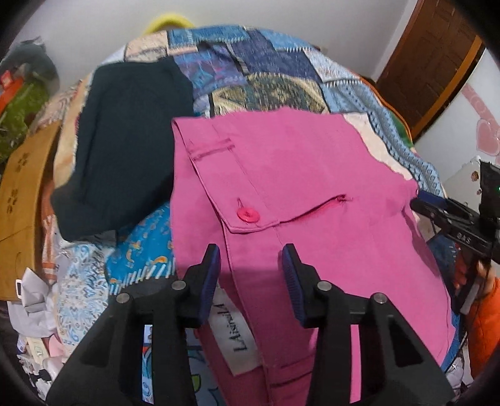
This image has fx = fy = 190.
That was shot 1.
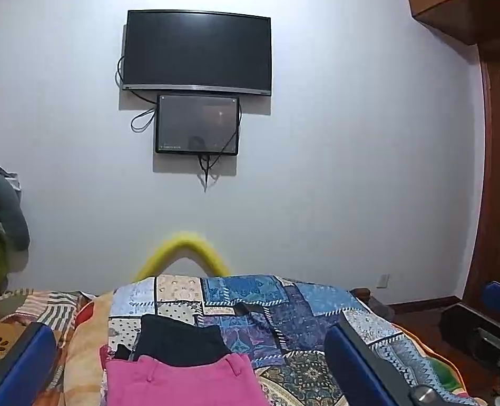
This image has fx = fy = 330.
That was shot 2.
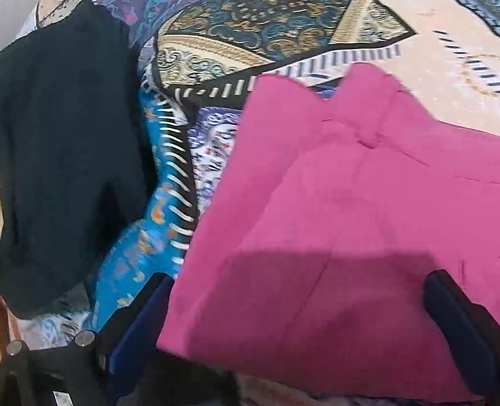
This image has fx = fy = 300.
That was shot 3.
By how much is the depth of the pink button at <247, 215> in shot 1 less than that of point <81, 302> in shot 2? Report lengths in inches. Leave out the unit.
31.0
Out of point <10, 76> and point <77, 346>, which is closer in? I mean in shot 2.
point <77, 346>
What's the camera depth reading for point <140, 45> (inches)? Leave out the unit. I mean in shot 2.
55.1
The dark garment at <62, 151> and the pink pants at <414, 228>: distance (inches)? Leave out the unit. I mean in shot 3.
9.7
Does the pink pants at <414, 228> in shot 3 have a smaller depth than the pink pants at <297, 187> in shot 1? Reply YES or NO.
YES.
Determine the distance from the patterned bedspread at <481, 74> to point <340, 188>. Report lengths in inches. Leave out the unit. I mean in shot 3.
7.9
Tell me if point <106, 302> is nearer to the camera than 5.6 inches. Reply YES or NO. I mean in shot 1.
NO.
